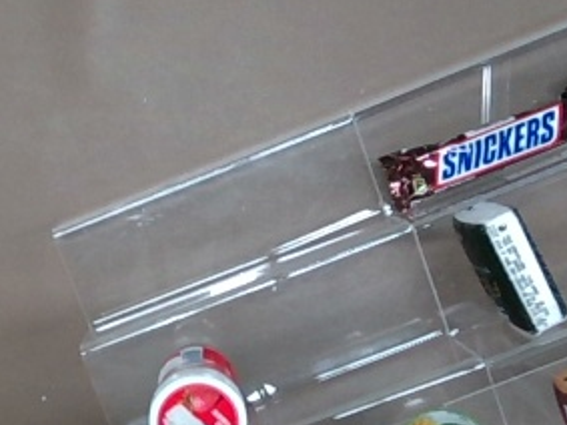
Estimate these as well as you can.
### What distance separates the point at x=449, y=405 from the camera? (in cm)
45.2 centimeters

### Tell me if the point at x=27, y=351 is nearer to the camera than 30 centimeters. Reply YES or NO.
NO

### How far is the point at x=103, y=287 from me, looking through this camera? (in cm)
57.0 centimeters

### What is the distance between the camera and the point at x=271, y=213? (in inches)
22.7 inches

